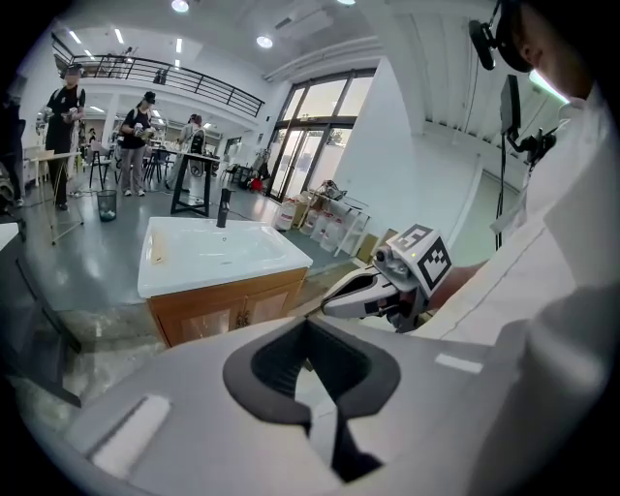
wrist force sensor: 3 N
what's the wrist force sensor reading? 3 N
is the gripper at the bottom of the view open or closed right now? it's open
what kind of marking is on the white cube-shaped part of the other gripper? black and white square tag markers
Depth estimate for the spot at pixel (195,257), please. approximately 43 cm
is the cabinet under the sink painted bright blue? no, the cabinet under the sink is a brown wood color.
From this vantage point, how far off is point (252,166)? approximately 435 cm
